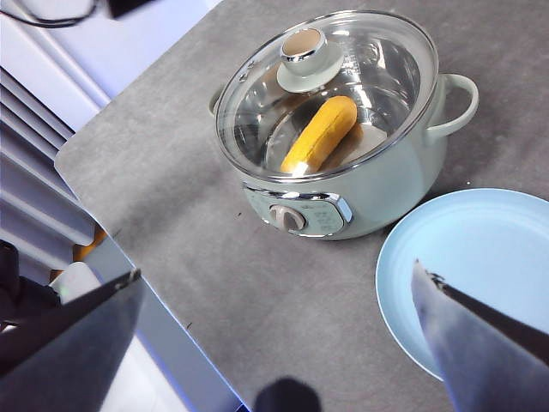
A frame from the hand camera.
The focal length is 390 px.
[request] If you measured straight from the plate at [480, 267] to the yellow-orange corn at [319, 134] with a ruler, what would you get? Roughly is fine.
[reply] Estimated: 22 centimeters.
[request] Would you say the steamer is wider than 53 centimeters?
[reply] no
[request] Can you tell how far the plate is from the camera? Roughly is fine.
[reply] Looks like 38 centimeters.
